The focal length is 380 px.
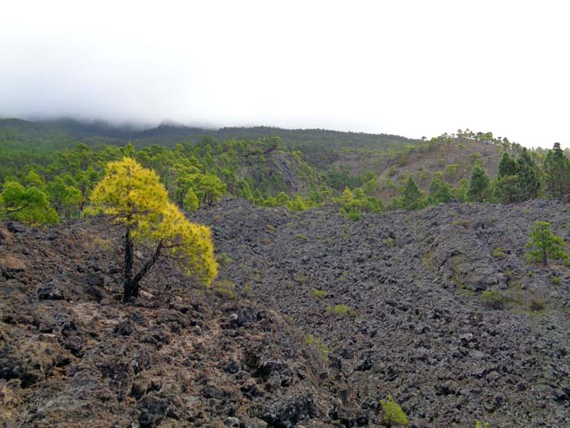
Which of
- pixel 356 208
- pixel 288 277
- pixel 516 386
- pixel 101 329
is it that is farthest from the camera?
pixel 356 208

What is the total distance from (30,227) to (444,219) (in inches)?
1205

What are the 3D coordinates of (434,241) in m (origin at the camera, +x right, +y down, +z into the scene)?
(11.54, 2.17, 29.47)

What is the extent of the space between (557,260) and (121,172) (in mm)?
25141

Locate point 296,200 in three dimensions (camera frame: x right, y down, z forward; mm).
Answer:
(1834, -2016, 58688)

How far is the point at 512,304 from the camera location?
1997 cm

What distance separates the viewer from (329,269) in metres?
28.4

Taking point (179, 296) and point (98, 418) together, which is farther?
point (179, 296)

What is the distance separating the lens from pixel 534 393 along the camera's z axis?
13.2 m

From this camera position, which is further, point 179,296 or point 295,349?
point 179,296

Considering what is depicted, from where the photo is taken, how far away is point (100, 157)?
63.5 meters

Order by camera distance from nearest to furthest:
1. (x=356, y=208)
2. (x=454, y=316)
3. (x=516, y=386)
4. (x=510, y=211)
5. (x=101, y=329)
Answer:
(x=101, y=329), (x=516, y=386), (x=454, y=316), (x=510, y=211), (x=356, y=208)

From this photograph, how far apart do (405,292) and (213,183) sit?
109 ft

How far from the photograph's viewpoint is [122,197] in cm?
1366

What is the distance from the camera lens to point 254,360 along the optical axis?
1152 centimetres

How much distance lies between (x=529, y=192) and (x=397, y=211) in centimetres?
1567

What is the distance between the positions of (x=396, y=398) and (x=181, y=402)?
8.64m

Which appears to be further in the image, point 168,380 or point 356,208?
point 356,208

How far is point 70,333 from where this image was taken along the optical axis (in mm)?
10156

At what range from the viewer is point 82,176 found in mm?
45281

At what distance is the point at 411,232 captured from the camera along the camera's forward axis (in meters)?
34.0

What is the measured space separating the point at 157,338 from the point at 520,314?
17.2 metres

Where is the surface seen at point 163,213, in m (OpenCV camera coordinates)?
(-4.56, -0.03, 14.22)
